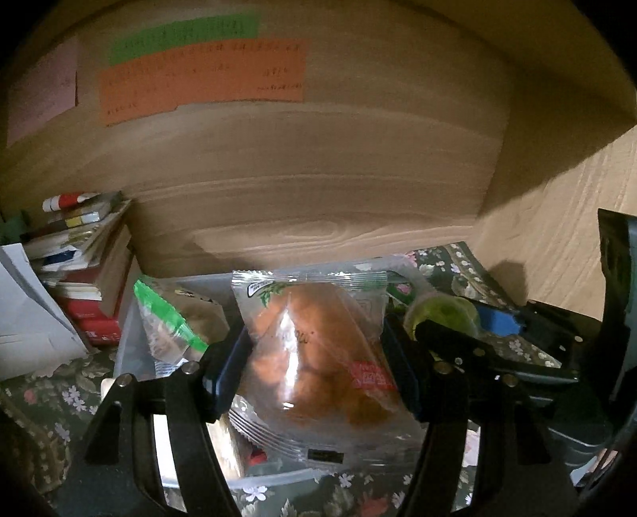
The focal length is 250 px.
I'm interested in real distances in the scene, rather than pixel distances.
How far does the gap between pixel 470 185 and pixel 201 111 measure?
364 millimetres

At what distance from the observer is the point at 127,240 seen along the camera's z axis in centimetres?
20.2

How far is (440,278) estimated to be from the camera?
0.32 metres

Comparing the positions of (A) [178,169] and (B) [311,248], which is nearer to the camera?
(A) [178,169]

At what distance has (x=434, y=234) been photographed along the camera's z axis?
356 millimetres

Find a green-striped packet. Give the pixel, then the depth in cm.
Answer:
(167, 322), 11.0 cm

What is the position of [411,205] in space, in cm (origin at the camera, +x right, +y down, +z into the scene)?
(12.5, -6.9, 30.8)

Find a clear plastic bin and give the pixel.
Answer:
[131,338]

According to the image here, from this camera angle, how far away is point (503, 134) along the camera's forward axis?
260mm

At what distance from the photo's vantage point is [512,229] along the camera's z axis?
0.29 m

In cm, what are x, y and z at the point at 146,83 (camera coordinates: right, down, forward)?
(-15.3, -15.4, 13.4)

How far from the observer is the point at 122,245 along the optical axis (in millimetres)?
191

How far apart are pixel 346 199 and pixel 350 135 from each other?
76 mm

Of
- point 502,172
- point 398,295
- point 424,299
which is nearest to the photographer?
point 424,299

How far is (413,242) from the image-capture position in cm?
35.4

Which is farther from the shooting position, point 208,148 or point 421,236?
point 421,236

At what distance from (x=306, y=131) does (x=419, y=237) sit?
0.760 feet

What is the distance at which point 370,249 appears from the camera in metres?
0.34

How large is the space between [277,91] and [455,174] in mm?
256
